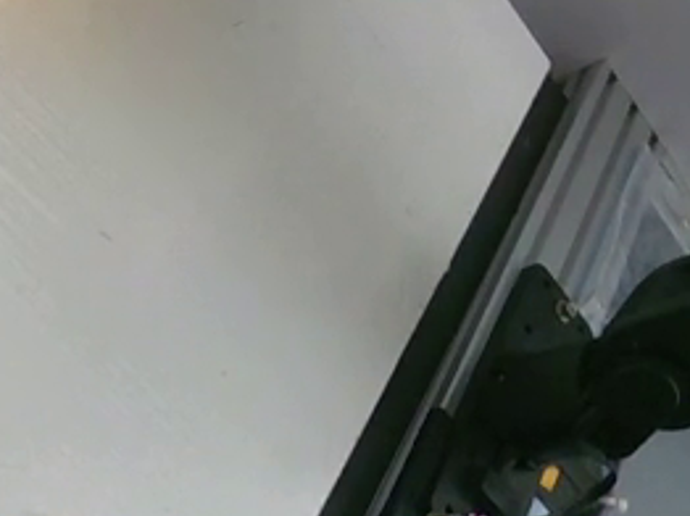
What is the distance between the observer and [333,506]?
50.6 cm

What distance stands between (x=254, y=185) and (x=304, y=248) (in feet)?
0.14

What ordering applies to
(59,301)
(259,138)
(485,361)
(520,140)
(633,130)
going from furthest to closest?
1. (633,130)
2. (520,140)
3. (485,361)
4. (259,138)
5. (59,301)

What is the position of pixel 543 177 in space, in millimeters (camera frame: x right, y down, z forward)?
(128, -50, 724)

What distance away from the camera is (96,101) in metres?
0.47

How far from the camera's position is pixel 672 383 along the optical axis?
0.51m

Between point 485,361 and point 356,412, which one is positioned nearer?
point 356,412

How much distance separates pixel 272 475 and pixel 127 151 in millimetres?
163

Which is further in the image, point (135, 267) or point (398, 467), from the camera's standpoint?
point (398, 467)

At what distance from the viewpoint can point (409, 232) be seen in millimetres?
602

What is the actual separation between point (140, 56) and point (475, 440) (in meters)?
0.27

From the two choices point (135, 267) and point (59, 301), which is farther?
point (135, 267)

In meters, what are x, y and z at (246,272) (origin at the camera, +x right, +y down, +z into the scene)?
(-0.048, 0.007, 0.504)

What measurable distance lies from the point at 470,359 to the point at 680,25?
0.31m

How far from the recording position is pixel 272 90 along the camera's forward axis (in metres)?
0.55

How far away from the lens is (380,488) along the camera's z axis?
1.750 ft

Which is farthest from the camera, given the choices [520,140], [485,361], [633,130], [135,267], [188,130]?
[633,130]

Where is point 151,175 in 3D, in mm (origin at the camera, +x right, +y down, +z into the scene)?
(-89, -38, 478)

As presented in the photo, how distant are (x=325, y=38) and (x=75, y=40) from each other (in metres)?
0.17

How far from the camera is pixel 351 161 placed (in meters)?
0.58

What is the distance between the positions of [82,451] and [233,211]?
15.1 cm

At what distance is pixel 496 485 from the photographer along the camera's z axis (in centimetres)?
57.7

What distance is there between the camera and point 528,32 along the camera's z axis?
0.75 meters
